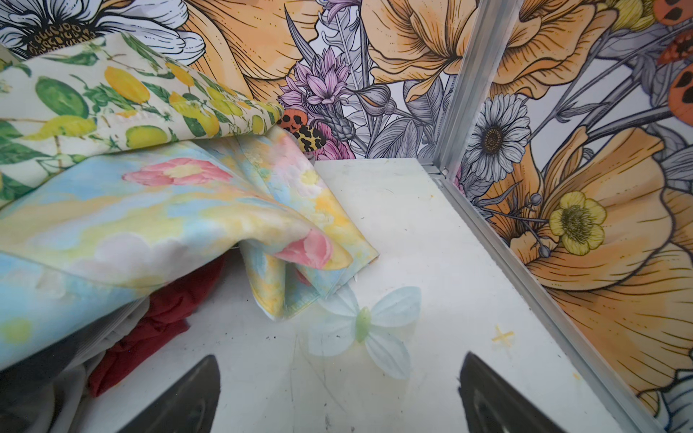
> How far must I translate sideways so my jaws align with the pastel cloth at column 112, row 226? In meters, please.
left: 0.082 m
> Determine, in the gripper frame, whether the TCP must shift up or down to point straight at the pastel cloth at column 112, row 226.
up
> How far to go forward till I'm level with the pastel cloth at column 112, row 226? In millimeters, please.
19 mm
